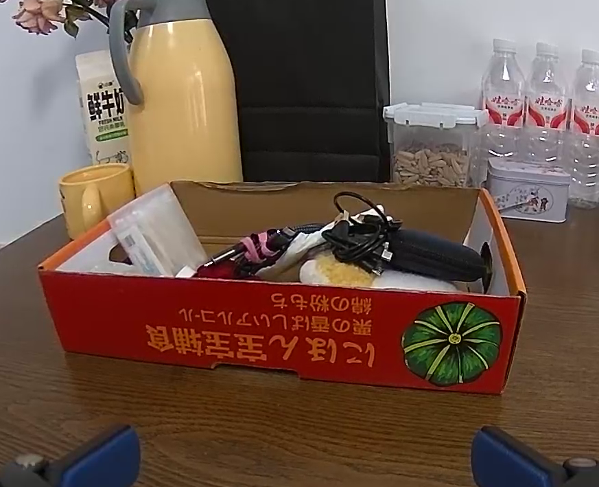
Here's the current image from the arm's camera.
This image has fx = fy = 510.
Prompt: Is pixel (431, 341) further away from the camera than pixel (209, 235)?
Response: no

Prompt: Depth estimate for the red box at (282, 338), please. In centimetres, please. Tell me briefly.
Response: 31.1 centimeters, roughly.

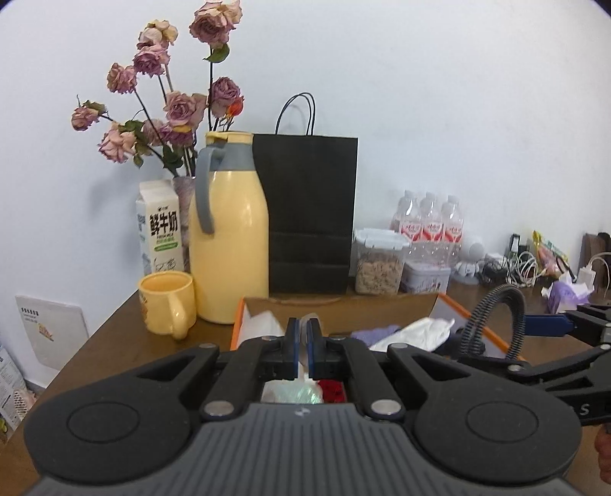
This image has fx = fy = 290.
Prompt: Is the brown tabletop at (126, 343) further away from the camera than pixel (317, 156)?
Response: no

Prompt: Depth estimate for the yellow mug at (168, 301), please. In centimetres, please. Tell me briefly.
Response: 39.1 centimeters, roughly.

